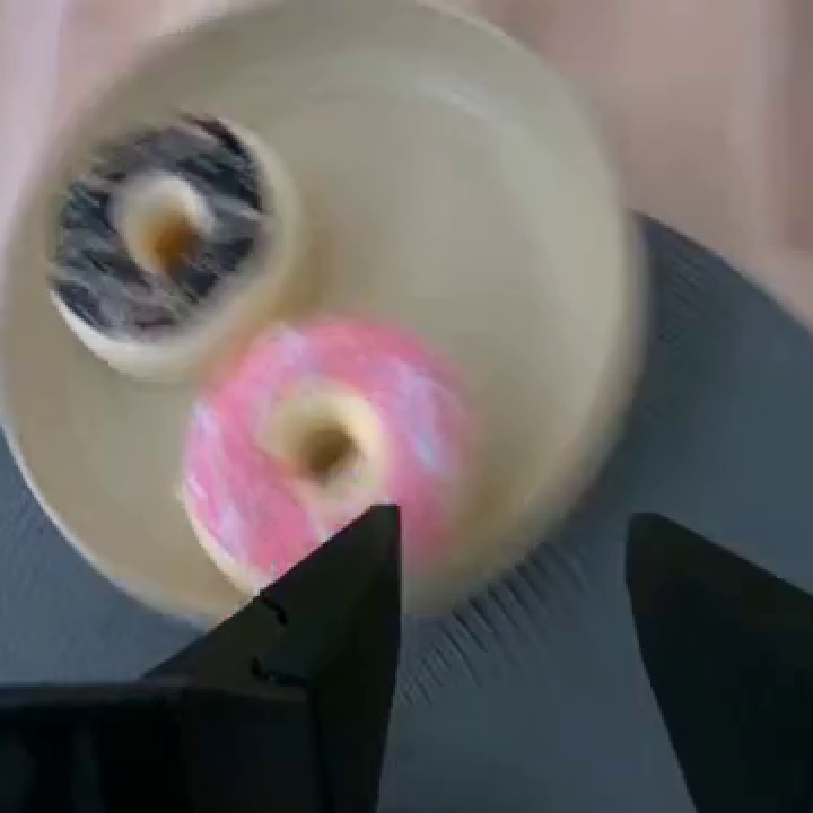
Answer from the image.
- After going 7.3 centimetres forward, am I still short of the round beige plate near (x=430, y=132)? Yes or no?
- Yes.
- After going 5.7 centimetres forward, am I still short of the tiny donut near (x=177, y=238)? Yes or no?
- Yes.
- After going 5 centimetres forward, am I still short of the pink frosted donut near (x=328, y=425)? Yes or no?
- Yes.
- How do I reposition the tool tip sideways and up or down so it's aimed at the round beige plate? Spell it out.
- Left two centimetres, then up six centimetres.
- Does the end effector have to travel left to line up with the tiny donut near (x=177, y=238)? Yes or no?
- Yes.
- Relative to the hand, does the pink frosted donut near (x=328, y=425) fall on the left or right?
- Left.
